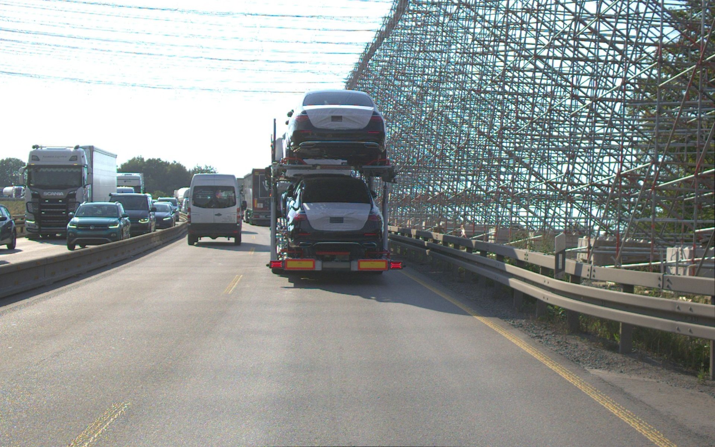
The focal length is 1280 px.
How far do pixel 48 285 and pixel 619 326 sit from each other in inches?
437

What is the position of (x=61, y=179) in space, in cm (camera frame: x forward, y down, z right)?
(5415, -167, -1247)

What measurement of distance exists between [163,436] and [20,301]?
11324mm

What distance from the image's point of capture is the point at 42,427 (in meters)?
8.59

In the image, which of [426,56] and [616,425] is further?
[426,56]

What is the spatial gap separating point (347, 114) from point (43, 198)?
31612 mm

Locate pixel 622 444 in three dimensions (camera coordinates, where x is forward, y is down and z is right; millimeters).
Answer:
(8315, 1462, 1745)

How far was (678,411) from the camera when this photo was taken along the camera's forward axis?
9752 mm

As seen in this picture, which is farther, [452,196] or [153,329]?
[452,196]

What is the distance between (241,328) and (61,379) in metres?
4.64

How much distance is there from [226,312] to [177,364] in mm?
5817

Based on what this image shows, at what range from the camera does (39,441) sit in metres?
8.19

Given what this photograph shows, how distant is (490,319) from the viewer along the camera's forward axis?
57.3 feet

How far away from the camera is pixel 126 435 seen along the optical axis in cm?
837

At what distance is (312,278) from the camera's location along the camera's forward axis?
26.1 meters

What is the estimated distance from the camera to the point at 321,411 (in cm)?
950

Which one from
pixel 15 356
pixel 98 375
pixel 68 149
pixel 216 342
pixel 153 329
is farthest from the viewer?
pixel 68 149

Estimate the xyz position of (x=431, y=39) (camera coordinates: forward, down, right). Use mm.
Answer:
(72060, -10072, 4300)

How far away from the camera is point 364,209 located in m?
23.7

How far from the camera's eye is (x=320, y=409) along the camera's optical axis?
9641 millimetres

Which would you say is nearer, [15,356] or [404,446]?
[404,446]

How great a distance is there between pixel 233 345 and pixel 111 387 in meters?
3.13

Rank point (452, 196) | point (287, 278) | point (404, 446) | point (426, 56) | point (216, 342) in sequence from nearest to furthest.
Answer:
point (404, 446) → point (216, 342) → point (287, 278) → point (452, 196) → point (426, 56)
